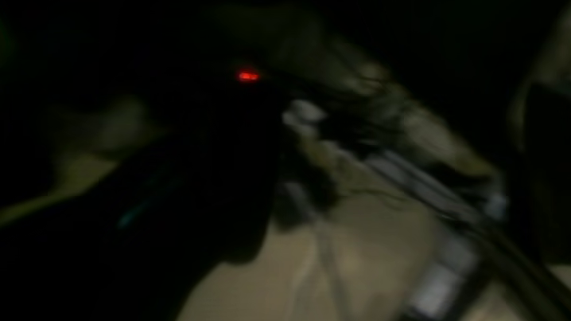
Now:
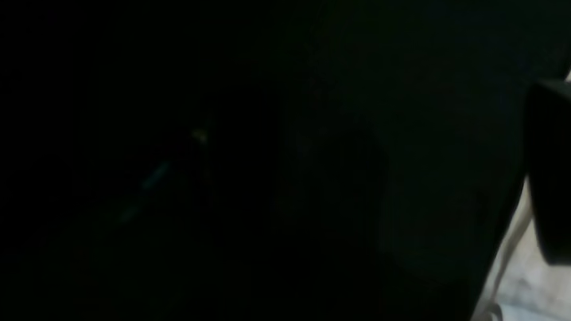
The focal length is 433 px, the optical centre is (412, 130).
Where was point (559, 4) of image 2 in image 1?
out of view
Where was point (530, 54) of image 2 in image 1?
out of view
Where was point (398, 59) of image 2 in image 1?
out of view
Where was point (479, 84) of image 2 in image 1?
out of view
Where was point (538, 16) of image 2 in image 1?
out of view
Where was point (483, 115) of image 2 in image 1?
out of view
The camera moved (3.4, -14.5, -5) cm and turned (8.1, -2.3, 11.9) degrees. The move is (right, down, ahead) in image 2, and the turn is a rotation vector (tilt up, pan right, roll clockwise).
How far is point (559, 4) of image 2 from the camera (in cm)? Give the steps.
In image 1: out of view, so can't triangulate
Depth by eye ≈ 21.0 cm
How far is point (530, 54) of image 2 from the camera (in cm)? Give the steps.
In image 1: out of view, so can't triangulate
Depth by eye ≈ 20.8 cm
